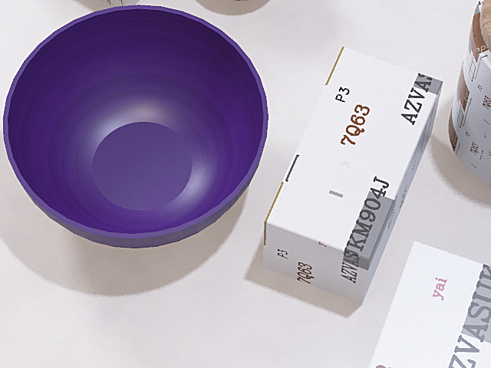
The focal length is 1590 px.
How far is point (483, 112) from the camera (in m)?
0.959
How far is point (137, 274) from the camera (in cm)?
100.3
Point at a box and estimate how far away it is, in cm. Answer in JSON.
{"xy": [350, 175], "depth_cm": 95.6}
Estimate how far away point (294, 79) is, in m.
1.065
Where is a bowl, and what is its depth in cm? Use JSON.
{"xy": [136, 125], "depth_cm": 104.5}
